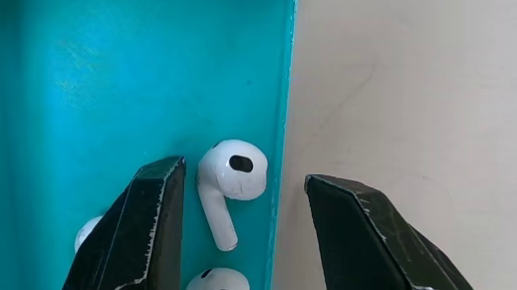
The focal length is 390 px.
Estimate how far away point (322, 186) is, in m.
0.099
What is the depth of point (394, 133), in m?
0.111
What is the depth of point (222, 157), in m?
0.097
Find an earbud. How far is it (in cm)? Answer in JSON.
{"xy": [227, 173], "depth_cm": 9.6}
